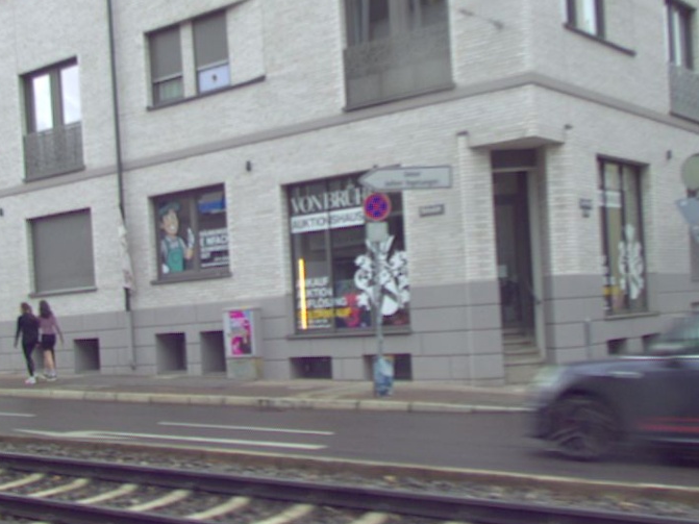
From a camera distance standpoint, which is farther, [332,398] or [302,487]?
[332,398]

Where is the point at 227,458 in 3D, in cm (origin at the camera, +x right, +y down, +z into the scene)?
(-113, 177, 942)

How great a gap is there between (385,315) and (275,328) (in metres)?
2.34

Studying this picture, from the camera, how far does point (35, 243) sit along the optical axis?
24.2m

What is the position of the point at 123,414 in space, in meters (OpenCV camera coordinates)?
(-3.64, 2.38, 16.35)

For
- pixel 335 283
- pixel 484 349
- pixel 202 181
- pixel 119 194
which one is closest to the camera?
pixel 484 349

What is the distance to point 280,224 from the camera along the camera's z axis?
19807 millimetres

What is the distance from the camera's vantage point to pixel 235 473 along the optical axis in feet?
30.3

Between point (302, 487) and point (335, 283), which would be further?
point (335, 283)

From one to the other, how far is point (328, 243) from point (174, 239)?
10.7ft

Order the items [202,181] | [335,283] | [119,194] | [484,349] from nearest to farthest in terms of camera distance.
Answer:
[484,349] < [335,283] < [202,181] < [119,194]

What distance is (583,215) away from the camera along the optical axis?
18154 millimetres

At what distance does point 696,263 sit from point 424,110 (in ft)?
28.7

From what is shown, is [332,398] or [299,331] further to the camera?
[299,331]

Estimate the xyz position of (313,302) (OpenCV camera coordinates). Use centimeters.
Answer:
(-72, 76, 1973)

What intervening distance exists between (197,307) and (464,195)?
6.38m

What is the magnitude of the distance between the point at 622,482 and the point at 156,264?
15761 millimetres

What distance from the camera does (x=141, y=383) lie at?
2078cm

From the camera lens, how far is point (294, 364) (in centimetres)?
1973

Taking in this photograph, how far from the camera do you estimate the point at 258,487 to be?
825 cm

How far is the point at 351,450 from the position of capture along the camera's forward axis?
1068 cm

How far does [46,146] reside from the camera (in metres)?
23.8

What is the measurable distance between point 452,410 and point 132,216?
9.99 meters
